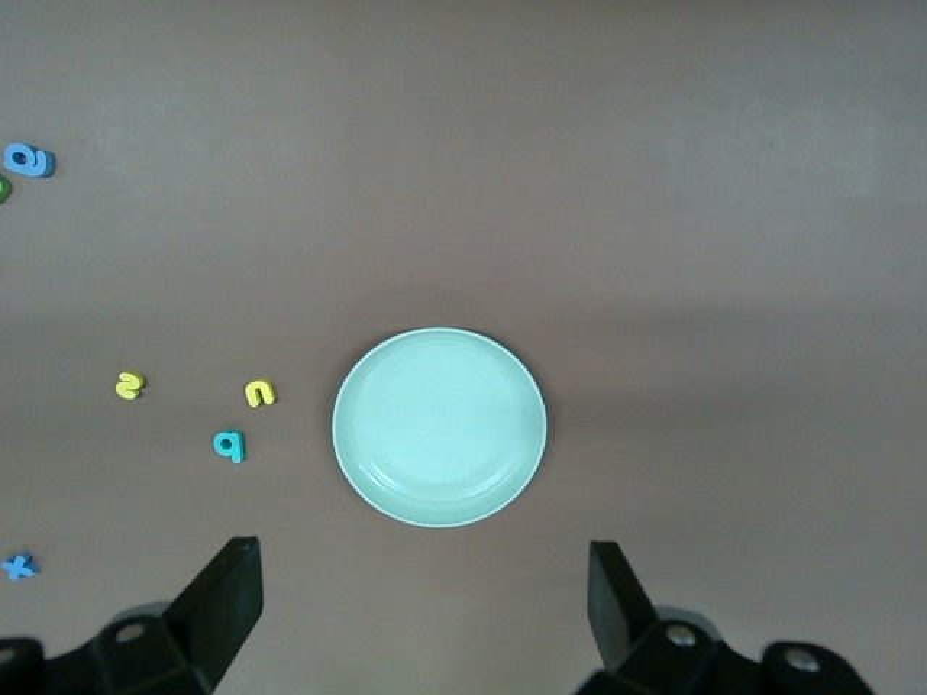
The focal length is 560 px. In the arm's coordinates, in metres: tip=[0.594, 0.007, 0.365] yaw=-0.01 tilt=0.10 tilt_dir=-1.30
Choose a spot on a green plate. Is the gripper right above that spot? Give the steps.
Green plate: pixel (439, 426)
Where the gripper would land: (439, 333)
Error right in the image: about -0.003 m
Error up in the image: about -0.094 m
Image right, in the arm's axes = (cos(yaw), sin(yaw)) = (cos(-0.01), sin(-0.01)) = (1.000, -0.010)
Image up, in the arm's axes = (-sin(yaw), cos(yaw)) = (0.010, 1.000)
Move = error right * image right + error up * image up = -0.003 * (1.000, -0.010) + (-0.094) * (0.010, 1.000) = (-0.004, -0.094) m
Target = tip + move = (0.594, 0.007) + (-0.004, -0.094) = (0.590, -0.087) m
Length of the move = sqrt((-0.004)^2 + (-0.094)^2) = 0.094 m
Lined up (within 0.02 m)? 0.094 >= 0.02, so no
